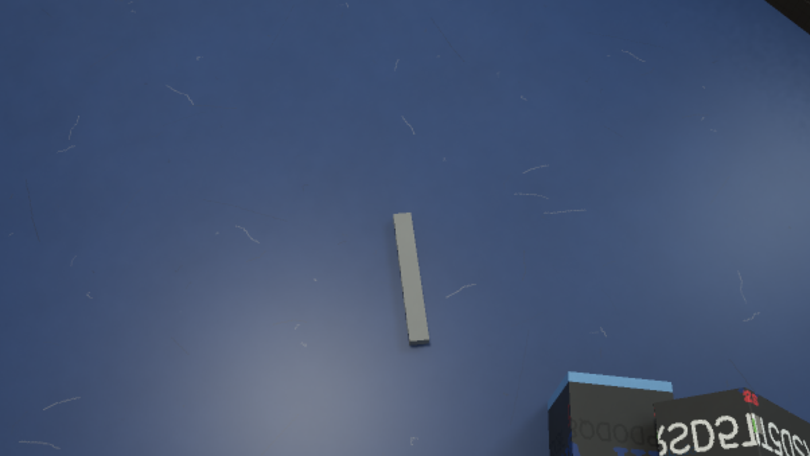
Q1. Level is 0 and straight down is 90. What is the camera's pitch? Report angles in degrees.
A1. 60°

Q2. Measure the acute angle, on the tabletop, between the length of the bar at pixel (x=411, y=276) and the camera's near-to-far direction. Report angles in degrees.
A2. 10°

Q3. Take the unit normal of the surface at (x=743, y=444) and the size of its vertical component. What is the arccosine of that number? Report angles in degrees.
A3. 50°

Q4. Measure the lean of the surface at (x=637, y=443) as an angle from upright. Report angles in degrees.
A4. 90°

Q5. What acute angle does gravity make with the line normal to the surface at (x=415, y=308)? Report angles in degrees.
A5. 0°

